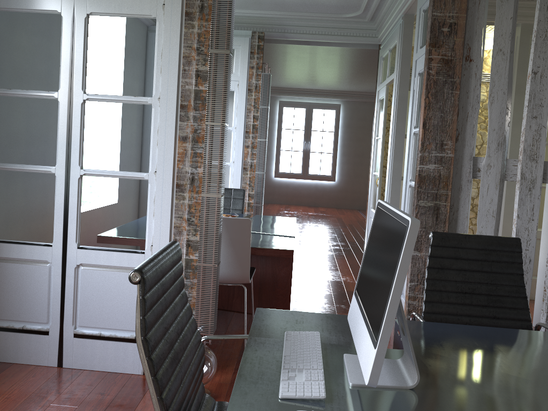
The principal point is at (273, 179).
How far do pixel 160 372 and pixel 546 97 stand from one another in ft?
7.63

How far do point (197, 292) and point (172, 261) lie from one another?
4.06 feet

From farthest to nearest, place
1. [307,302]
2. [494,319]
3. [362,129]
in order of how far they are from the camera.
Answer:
[362,129] > [307,302] > [494,319]

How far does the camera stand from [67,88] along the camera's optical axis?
2.71m

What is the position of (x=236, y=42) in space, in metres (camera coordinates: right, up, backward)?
(-0.45, 1.65, -5.71)

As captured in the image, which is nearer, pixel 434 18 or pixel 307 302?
pixel 434 18

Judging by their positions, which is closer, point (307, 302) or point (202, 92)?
point (202, 92)

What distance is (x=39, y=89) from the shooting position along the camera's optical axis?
2734mm

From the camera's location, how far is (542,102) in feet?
8.18

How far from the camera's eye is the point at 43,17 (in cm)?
271

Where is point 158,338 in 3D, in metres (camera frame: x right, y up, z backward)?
(-0.32, -0.44, -1.30)

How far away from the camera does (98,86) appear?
8.90 feet

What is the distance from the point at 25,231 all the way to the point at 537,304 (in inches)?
157

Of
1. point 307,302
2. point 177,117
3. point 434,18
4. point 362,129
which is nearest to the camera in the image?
point 434,18

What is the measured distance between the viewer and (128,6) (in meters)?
2.66

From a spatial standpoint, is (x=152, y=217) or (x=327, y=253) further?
(x=327, y=253)

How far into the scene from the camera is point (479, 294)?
86.0 inches

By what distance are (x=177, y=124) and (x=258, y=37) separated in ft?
11.0

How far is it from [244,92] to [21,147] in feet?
10.8

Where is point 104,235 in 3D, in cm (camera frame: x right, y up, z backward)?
(-99, -33, -276)

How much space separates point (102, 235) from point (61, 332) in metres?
0.63

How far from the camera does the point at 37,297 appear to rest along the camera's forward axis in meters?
2.80

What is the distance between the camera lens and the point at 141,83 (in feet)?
8.85
